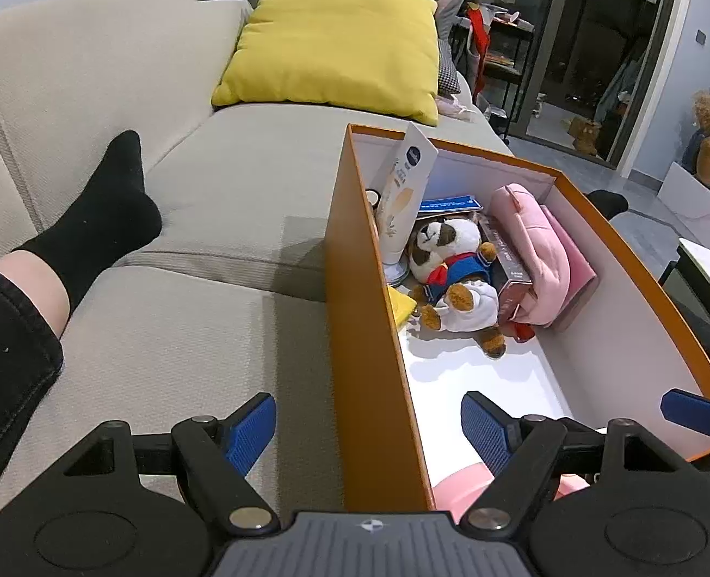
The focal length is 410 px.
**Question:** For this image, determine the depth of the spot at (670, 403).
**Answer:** 0.181 meters.

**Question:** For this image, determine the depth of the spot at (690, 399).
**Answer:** 0.167 meters.

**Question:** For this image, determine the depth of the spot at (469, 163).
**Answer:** 0.332 meters.

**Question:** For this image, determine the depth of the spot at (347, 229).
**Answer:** 0.253 meters.

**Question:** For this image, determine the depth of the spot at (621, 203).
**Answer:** 0.593 meters.

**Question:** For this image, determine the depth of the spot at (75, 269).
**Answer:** 0.289 meters.

